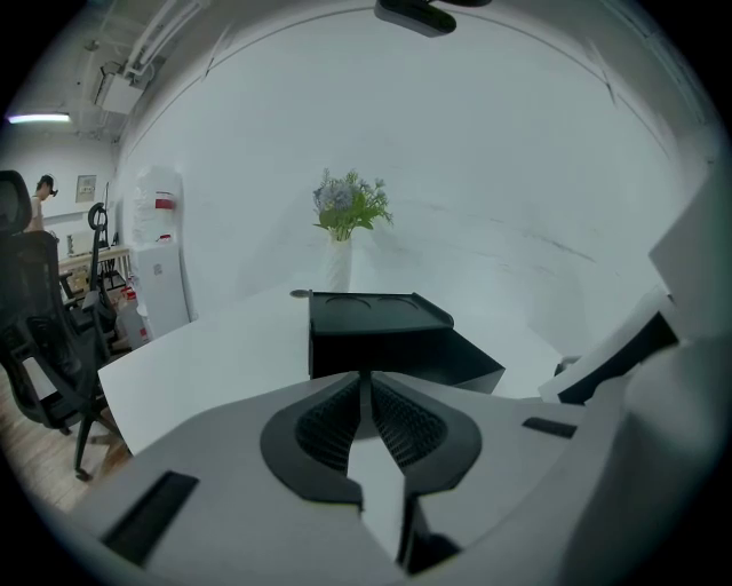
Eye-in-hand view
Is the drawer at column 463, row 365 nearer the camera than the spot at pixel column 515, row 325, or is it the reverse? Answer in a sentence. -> Comparing the drawer at column 463, row 365 and the spot at pixel column 515, row 325, the smaller distance from the camera belongs to the drawer at column 463, row 365.
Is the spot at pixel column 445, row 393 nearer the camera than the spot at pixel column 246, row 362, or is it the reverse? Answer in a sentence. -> Comparing the spot at pixel column 445, row 393 and the spot at pixel column 246, row 362, the smaller distance from the camera belongs to the spot at pixel column 445, row 393.
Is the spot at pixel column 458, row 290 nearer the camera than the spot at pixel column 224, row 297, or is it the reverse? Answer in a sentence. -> Comparing the spot at pixel column 458, row 290 and the spot at pixel column 224, row 297, the smaller distance from the camera belongs to the spot at pixel column 458, row 290.
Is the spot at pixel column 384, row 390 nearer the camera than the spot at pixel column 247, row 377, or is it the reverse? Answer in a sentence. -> Comparing the spot at pixel column 384, row 390 and the spot at pixel column 247, row 377, the smaller distance from the camera belongs to the spot at pixel column 384, row 390.
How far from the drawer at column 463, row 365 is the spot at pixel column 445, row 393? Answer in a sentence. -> Measured in 3D, the distance from the spot at pixel column 445, row 393 to the drawer at column 463, row 365 is 20.3cm.
